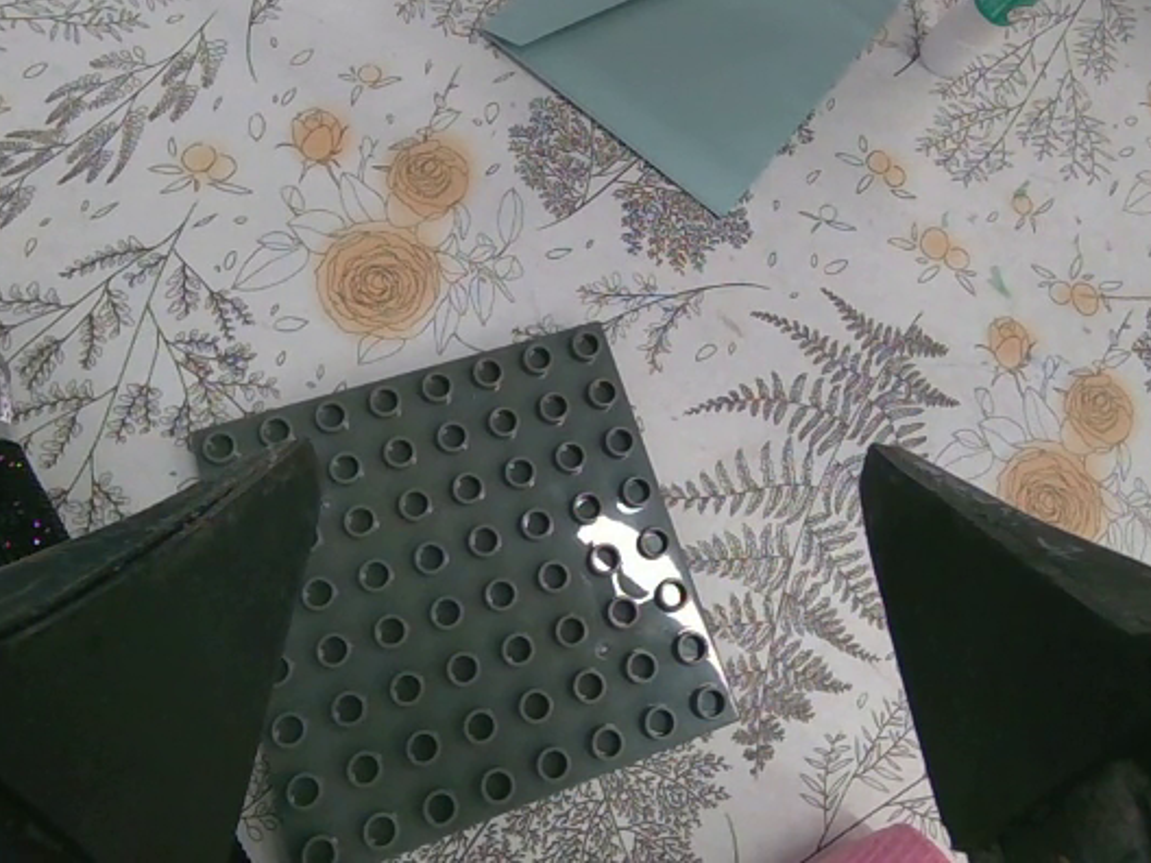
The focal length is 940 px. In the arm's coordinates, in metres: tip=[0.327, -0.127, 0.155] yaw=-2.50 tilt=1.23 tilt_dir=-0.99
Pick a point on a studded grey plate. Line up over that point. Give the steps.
Studded grey plate: at (498, 665)
Where the gripper would land: (517, 572)
Gap right in the image ≈ -0.005 m
Gap up in the image ≈ -0.025 m
Image right, in the arm's axes = (cos(yaw), sin(yaw)) = (cos(-2.50), sin(-2.50)) = (-0.801, -0.598)
Image up, in the arm's axes = (-sin(yaw), cos(yaw)) = (0.598, -0.801)
Move = gap right × image right + gap up × image up = -0.005 × (-0.801, -0.598) + (-0.025) × (0.598, -0.801) = (-0.011, 0.023) m
Goal = tip + move = (0.327, -0.127) + (-0.011, 0.023) = (0.316, -0.104) m
Distance to move = √((-0.011)² + 0.023²) = 0.025 m
Lined up before the move (within 0.02 m)? 0.025 ≥ 0.02, so no
